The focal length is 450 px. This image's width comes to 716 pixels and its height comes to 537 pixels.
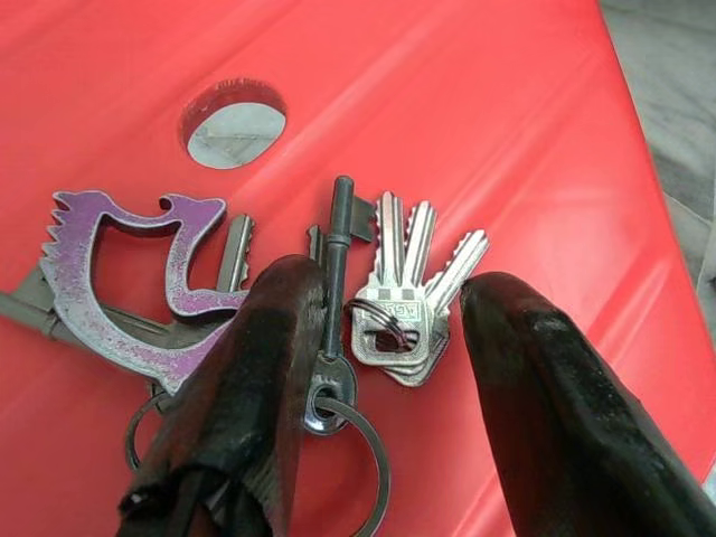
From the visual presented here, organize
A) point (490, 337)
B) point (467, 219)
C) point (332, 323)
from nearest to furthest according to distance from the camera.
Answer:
point (490, 337) < point (332, 323) < point (467, 219)

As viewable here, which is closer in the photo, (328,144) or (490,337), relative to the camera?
(490,337)

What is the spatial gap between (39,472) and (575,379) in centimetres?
10.7

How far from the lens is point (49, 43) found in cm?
13.5

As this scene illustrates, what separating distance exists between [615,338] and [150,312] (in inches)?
4.72

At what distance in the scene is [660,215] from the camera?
0.434 feet

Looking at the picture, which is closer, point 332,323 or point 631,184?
point 332,323

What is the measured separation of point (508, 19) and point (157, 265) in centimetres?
13.8

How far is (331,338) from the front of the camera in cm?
10.3

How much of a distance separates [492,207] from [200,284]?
82 mm

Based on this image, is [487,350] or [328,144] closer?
[487,350]

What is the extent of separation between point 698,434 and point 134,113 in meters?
0.175

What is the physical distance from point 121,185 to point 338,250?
2.47 inches

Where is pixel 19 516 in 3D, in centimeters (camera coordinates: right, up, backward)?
(-6.9, -5.2, -9.3)

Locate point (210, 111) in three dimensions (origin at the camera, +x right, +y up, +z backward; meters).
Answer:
(-0.044, 0.045, -0.136)

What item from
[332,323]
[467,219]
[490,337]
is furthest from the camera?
[467,219]

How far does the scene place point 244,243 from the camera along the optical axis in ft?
0.373

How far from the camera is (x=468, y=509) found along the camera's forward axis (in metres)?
0.097

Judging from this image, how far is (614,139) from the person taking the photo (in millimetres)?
142

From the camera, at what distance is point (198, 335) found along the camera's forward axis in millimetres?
101

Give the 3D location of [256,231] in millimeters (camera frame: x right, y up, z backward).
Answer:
(-27, 8, -121)

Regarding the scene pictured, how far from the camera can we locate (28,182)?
12.0cm

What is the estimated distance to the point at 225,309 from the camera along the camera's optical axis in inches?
3.94
